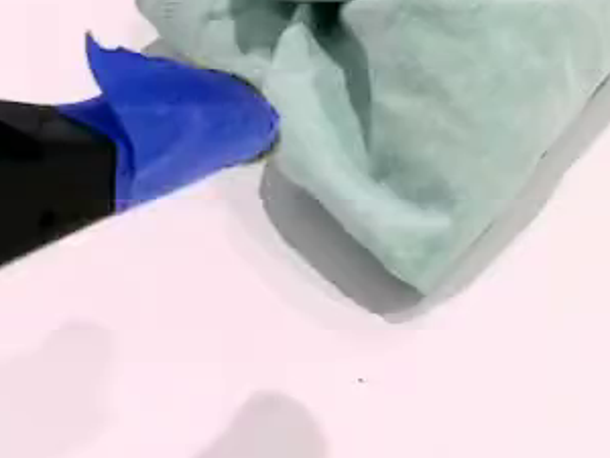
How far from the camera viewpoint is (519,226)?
0.716 feet

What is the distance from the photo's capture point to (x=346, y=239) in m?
0.230

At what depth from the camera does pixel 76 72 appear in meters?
0.328

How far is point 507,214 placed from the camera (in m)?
0.222

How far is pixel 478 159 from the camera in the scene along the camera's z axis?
19.8 centimetres

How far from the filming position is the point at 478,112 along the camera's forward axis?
196 mm

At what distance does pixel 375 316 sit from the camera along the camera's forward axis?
8.21 inches

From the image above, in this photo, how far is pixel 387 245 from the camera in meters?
0.198
